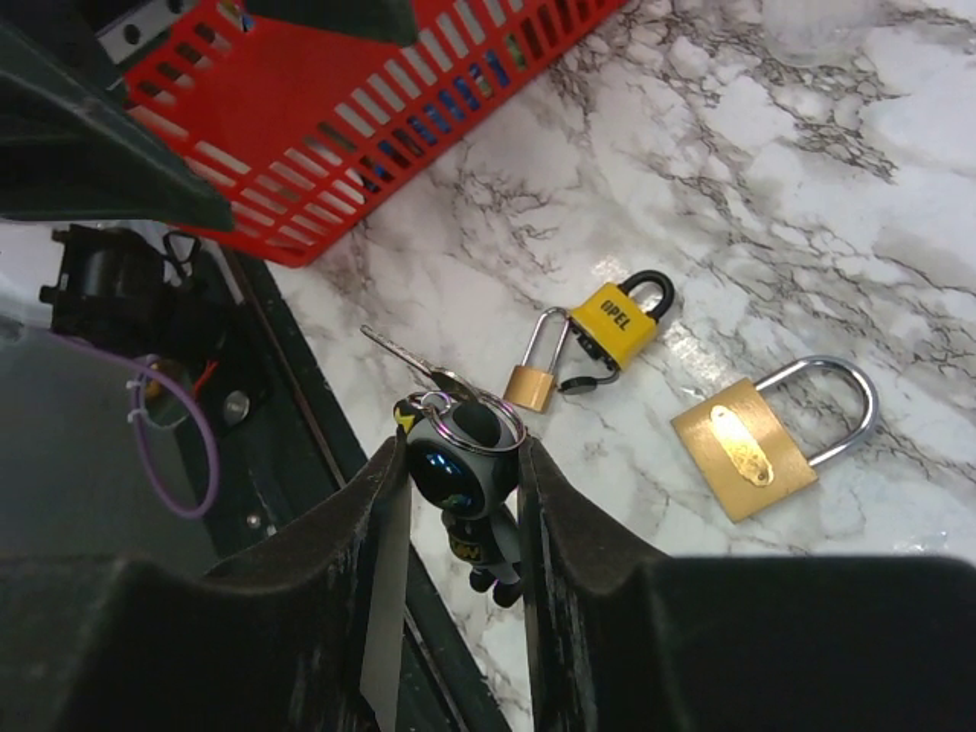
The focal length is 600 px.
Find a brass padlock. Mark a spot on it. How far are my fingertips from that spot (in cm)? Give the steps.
Where the fingertips would meet: pixel (467, 448), depth ≈ 14.9 cm
Brass padlock: pixel (751, 461), depth ≈ 32.3 cm
Forward = object depth - fingertip depth = 32.3 - 14.9 = 17.4 cm
Right of the fingertips ≈ 14.6 cm
Down from the fingertips ≈ 3.0 cm
Distance = √(forward² + right² + down²) = √(17.4² + 14.6² + 3.0²) = 22.9 cm
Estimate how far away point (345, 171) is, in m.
0.46
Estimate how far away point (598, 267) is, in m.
0.41
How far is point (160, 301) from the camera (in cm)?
47.4
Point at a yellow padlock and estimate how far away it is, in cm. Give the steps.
Location: (612, 327)
Edge pixels: (583, 305), (636, 355)
Span in pixels = √((636 - 583)² + (355 - 305)²) = 73 px
Actual span ≈ 4.5 cm
Depth = focal length · actual span / span in pixels = 600 · 4.5 / 73 = 37.0 cm
